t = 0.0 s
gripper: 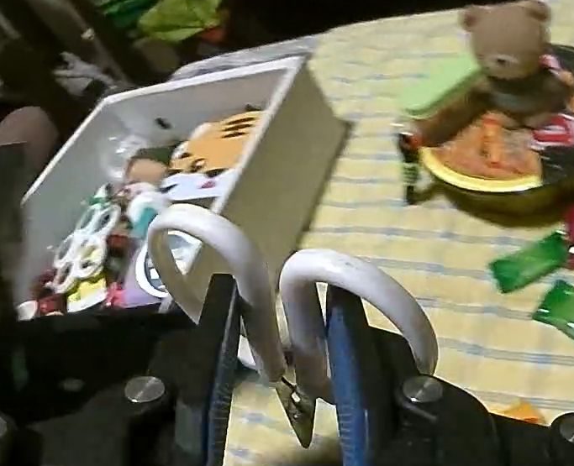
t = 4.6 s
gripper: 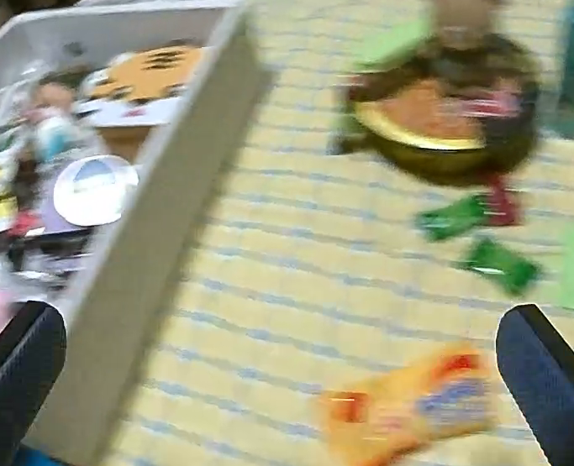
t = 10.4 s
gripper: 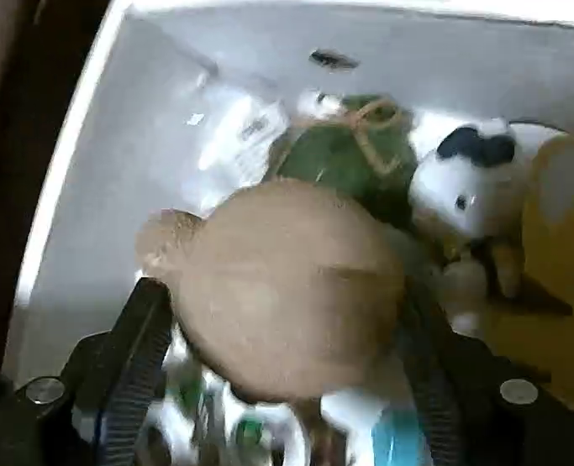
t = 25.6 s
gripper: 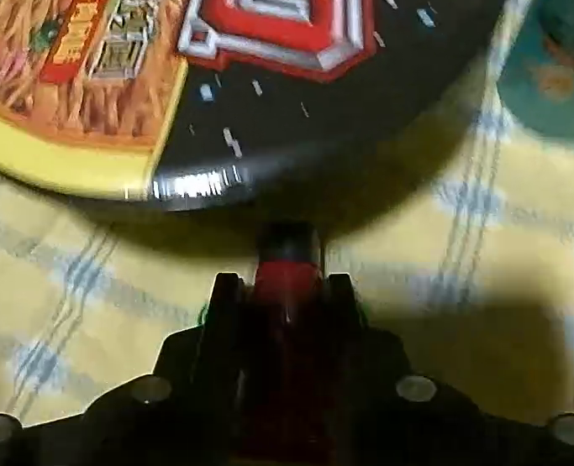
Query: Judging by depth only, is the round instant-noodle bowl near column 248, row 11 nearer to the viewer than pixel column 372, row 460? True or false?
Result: false
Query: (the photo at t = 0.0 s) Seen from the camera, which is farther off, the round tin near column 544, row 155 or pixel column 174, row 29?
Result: pixel column 174, row 29
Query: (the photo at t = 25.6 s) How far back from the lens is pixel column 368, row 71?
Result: approximately 9.8 cm
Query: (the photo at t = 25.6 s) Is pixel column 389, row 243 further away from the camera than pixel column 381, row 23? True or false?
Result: true
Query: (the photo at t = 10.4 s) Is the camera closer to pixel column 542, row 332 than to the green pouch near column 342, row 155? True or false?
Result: true
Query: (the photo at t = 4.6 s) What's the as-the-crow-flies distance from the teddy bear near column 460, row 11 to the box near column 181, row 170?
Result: approximately 23.6 cm
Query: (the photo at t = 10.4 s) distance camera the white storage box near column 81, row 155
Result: approximately 19.8 cm
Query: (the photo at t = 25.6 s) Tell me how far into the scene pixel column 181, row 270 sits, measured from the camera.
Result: approximately 13.7 cm
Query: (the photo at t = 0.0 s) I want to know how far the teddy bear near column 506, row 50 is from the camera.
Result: approximately 29.5 cm
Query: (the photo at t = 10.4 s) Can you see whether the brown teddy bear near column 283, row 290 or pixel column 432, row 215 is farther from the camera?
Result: pixel column 432, row 215
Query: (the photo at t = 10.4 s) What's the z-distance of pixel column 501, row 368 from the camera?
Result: approximately 8.7 cm
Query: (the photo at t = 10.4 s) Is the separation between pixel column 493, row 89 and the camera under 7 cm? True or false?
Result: false
